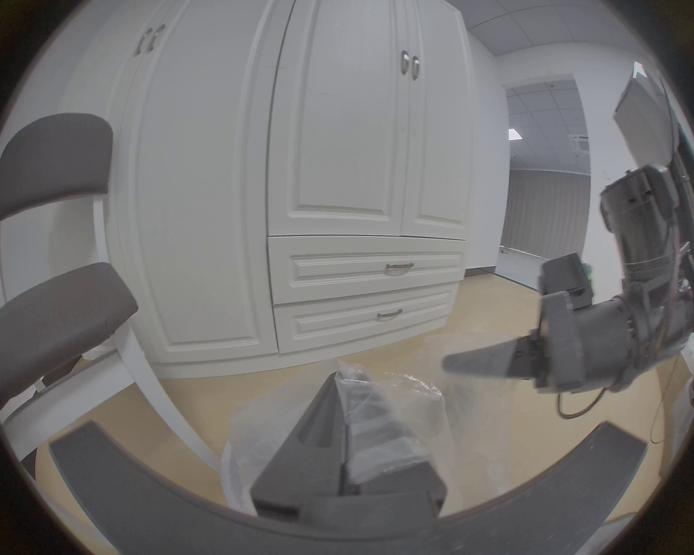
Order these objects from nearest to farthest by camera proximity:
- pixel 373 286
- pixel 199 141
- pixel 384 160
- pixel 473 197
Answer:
pixel 199 141 < pixel 384 160 < pixel 373 286 < pixel 473 197

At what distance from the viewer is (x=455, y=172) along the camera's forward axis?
0.589m

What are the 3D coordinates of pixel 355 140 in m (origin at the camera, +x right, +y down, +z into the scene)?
(0.023, -0.365, 0.428)

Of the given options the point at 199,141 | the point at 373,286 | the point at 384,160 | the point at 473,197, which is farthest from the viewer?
the point at 473,197

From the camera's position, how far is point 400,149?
0.482 metres

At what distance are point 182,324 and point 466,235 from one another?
1072 mm

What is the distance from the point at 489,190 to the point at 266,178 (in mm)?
2076

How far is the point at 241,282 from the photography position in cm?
44.3

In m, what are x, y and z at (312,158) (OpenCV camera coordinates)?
(-0.083, -0.294, 0.409)

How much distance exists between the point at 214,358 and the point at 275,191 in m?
0.515

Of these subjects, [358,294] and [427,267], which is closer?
[358,294]

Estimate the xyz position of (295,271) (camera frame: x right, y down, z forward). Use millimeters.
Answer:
(-132, -18, 482)

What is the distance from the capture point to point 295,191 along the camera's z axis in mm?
423

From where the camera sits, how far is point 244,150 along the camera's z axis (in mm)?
342

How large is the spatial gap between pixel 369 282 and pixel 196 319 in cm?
51.4

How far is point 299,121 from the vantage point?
36.2cm

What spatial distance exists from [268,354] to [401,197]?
2.131 ft

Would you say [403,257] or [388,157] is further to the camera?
[403,257]

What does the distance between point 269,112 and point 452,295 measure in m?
0.955

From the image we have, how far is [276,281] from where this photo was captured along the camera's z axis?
0.469 meters

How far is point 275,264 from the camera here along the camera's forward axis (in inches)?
17.85

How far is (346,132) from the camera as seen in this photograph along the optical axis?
0.412m

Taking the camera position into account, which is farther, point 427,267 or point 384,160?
point 427,267
